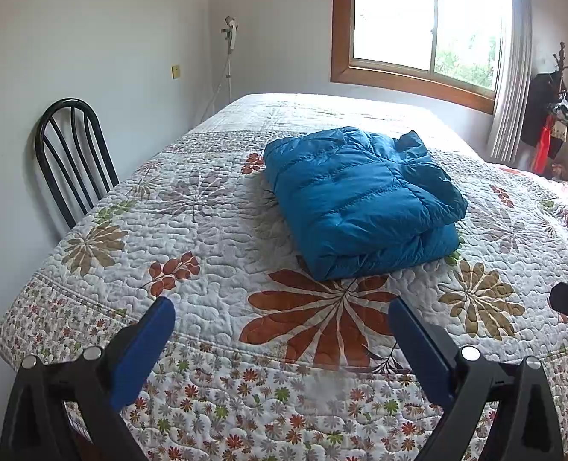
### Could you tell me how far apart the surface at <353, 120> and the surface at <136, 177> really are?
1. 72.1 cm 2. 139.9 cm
1.

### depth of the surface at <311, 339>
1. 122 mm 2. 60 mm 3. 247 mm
3.

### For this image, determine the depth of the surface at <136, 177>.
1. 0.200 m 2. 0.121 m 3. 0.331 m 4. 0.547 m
4.

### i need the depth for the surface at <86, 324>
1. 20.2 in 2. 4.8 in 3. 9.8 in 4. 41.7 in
3.

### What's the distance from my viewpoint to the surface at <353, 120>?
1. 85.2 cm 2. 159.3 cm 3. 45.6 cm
1.

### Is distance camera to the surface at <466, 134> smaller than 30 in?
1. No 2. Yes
1.

